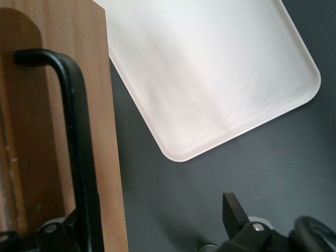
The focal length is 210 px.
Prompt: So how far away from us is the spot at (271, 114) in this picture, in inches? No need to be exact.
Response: 13 inches.

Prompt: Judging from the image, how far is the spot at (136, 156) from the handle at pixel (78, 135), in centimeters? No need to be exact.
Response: 29 centimeters.

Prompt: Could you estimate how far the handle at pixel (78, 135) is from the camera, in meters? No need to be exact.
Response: 0.11 meters.

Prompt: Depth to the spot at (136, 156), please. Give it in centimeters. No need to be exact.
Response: 39 centimeters.

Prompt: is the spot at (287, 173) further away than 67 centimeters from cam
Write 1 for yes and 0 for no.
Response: 0

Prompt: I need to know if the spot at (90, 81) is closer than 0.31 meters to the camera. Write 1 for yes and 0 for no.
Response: 1

